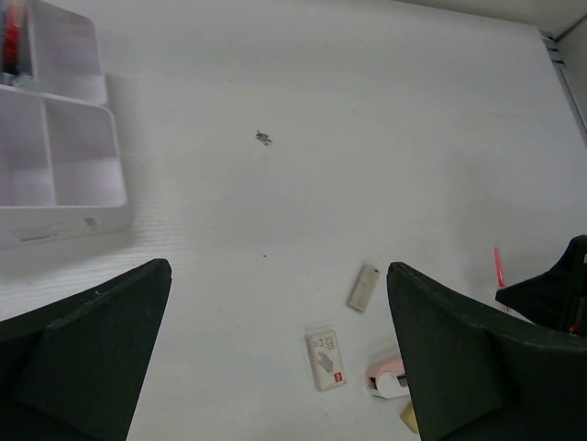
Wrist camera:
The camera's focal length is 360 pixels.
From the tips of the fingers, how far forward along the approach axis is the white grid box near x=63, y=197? 15.4 centimetres more.
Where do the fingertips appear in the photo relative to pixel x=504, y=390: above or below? In the photo, the fingertips are above pixel x=504, y=390.
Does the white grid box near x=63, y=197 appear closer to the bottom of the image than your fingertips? No.
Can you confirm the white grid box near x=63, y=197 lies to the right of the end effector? No.
